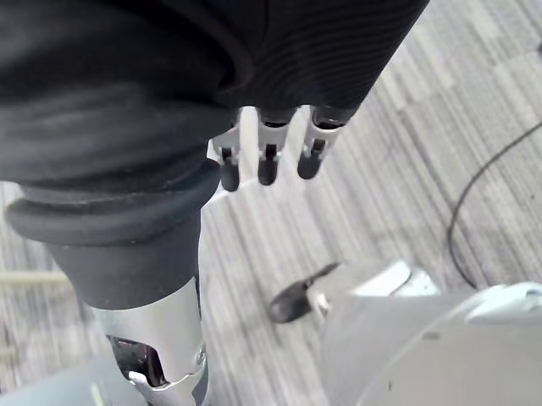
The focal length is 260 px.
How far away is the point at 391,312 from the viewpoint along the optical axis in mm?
213

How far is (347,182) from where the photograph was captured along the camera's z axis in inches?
23.42

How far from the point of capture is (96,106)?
0.037 meters

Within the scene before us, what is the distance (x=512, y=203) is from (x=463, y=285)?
191 mm

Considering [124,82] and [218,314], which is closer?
[124,82]

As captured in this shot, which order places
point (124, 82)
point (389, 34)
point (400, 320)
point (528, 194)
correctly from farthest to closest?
point (528, 194) > point (400, 320) > point (389, 34) > point (124, 82)

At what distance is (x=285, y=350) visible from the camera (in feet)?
1.942

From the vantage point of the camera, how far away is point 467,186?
1.735 feet

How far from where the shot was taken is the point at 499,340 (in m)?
0.126

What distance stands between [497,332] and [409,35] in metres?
0.695

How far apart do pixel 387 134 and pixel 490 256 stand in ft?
1.077

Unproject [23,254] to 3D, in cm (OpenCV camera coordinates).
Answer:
(-64.9, 11.0, 68.0)

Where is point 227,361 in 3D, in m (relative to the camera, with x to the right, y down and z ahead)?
(-0.090, 0.365, 0.627)

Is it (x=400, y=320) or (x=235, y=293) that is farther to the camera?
(x=235, y=293)

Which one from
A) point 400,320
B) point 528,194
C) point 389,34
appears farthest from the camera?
point 528,194

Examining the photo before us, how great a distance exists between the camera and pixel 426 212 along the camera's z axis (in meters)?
0.547

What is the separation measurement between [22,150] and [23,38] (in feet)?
0.049

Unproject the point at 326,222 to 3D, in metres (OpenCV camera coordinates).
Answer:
(0.147, 0.021, 0.600)

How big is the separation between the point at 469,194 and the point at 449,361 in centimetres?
52.2

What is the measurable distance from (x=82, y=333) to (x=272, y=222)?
0.531 meters

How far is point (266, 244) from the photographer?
631mm

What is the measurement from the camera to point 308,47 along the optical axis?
2.39 inches

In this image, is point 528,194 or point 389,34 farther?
point 528,194
